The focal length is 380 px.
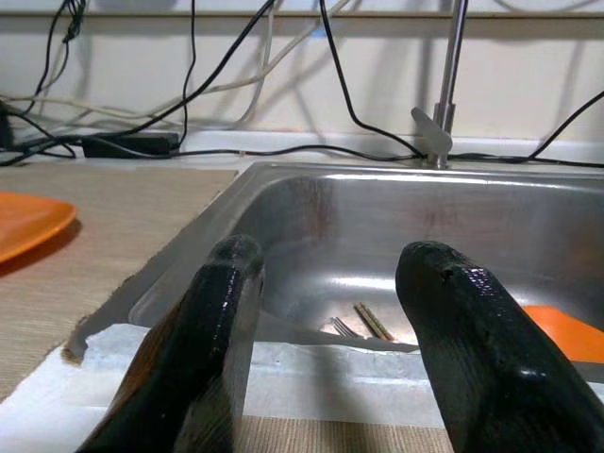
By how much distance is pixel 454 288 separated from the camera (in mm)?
74

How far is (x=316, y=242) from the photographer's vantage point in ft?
1.76

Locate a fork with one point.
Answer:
[342, 328]

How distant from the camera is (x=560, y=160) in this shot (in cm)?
57.8

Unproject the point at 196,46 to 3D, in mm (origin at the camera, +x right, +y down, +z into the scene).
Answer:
(-159, -262, 564)

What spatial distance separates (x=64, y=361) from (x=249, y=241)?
0.364 ft

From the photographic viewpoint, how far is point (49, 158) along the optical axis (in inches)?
22.13

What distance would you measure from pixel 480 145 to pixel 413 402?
1.811 ft

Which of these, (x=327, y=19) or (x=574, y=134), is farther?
(x=574, y=134)

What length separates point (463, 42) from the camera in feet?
1.78

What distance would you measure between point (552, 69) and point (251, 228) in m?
0.50

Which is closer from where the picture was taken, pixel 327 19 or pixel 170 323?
pixel 170 323

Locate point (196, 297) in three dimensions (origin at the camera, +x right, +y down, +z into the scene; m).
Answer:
(-0.019, 0.014, 0.069)

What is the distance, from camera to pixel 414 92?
22.72 inches

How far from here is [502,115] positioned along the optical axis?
57.9 centimetres

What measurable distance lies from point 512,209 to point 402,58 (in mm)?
269

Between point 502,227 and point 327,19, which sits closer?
point 327,19

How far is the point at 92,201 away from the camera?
0.37 metres
